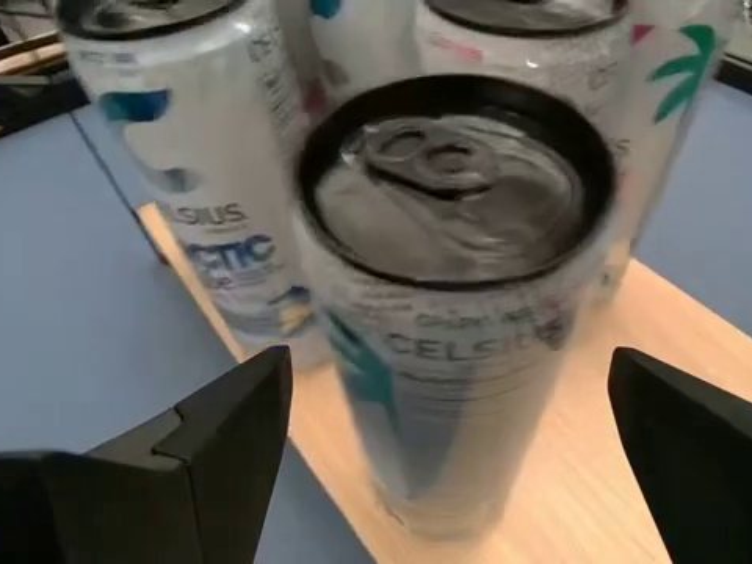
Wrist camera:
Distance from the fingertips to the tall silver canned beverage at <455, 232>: 1.6 inches.
